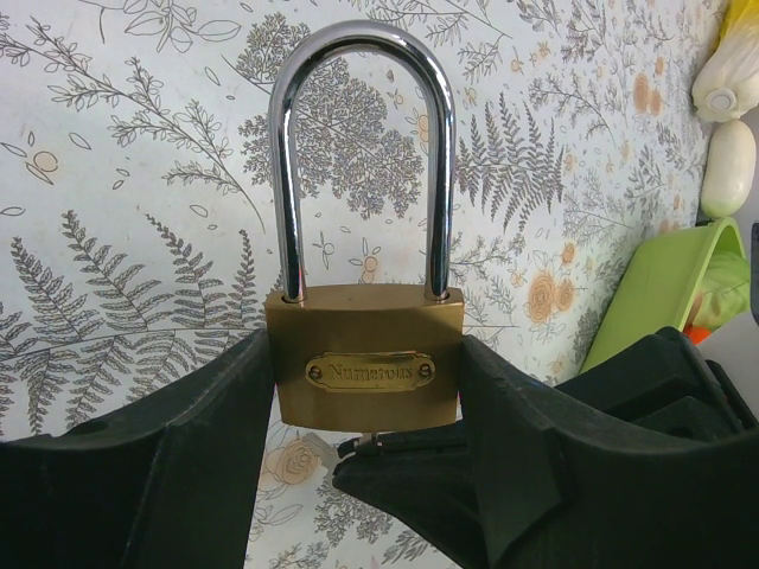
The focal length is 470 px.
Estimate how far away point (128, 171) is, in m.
0.187
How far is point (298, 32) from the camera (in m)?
0.227
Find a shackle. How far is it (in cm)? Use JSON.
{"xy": [349, 36], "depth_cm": 10.2}
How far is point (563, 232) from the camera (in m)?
0.414
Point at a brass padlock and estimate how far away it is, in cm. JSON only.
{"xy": [364, 355], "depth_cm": 13.4}
